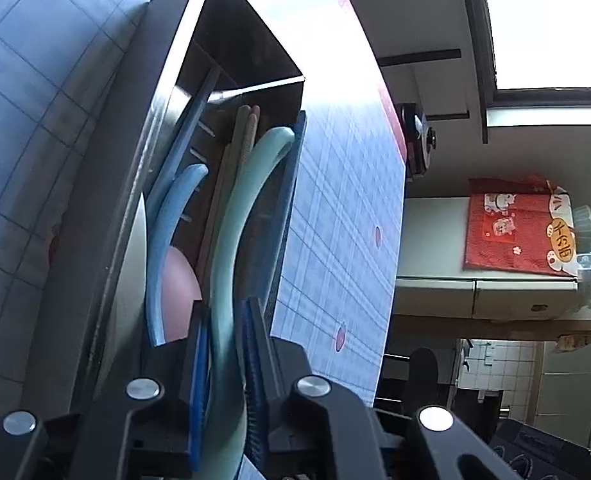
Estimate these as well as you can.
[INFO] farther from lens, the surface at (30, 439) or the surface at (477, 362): The surface at (477, 362)
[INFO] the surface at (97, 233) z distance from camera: 9.9 cm
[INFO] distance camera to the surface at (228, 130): 20.1 cm
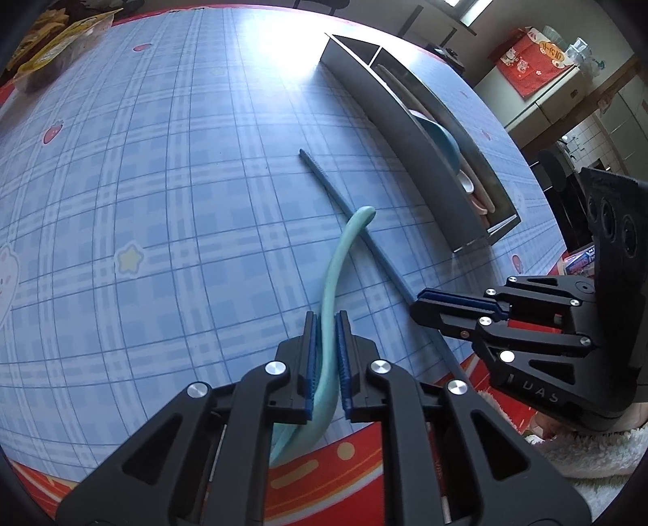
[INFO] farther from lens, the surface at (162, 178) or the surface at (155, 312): The surface at (162, 178)
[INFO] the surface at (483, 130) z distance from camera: 33.8 cm
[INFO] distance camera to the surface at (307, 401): 6.7 cm
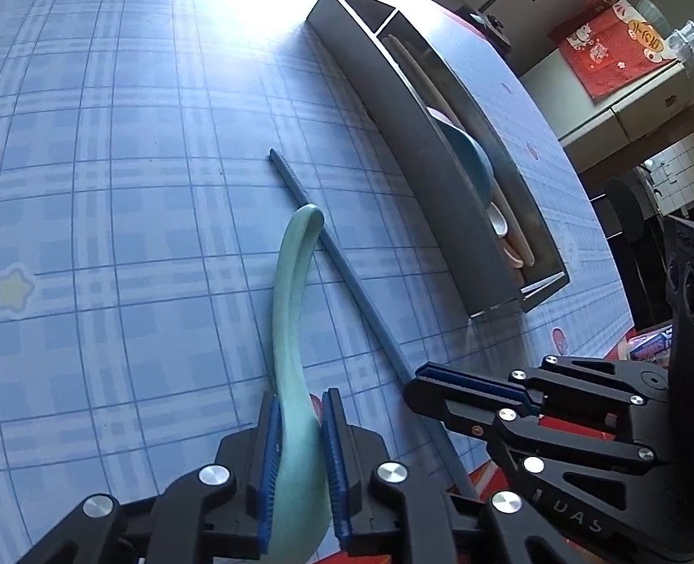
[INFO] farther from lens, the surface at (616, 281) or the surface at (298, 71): The surface at (616, 281)
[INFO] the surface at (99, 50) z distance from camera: 13.8 cm
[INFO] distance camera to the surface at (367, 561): 12.2 cm
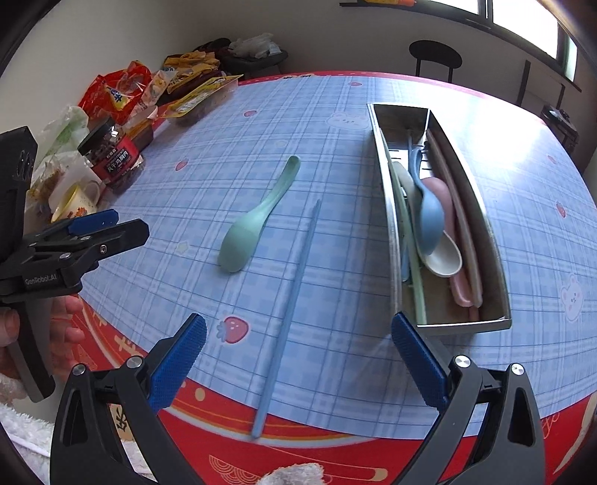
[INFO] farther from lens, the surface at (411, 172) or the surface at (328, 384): The surface at (411, 172)
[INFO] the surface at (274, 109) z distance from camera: 36.2 cm
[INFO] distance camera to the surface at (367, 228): 20.7 cm
